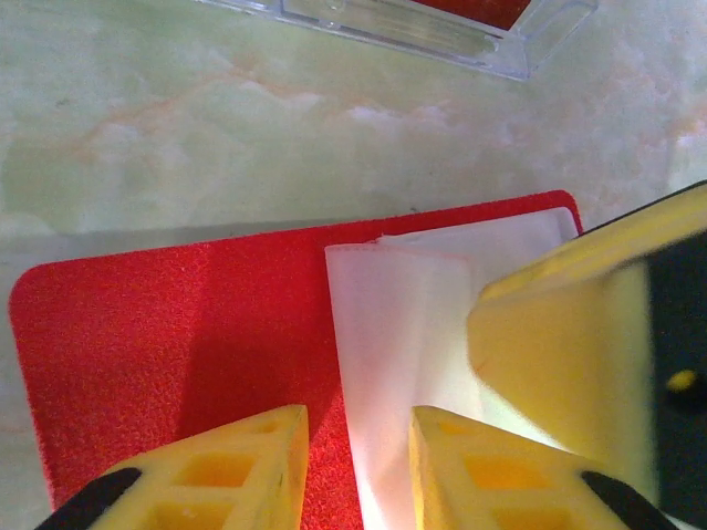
What is the distance between the camera and the red card holder at column 166, row 332 in centimetres?
8.7

In this image, is point column 112, row 178 over 7 centimeters away from the camera? Yes or no?
yes

Are the camera and point column 113, row 239 separated by more than 20 centimeters? Yes or no?
no

Q: distance between the red card holder at column 166, row 332 and point column 113, row 239 in centimetres?
2.3

Checking: how far is point column 333, row 339 from my camera right now in centimetres?
10.4

What's the straight distance from point column 47, row 29 over to point column 112, row 178 in centimetres?
3.6

